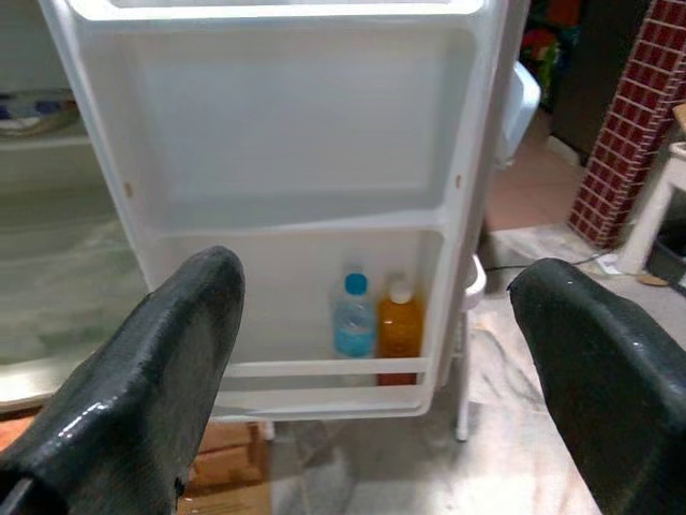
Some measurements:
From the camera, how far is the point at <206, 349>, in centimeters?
7.8 cm
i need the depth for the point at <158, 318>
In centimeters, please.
6.8 cm
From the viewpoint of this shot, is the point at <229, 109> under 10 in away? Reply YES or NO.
NO
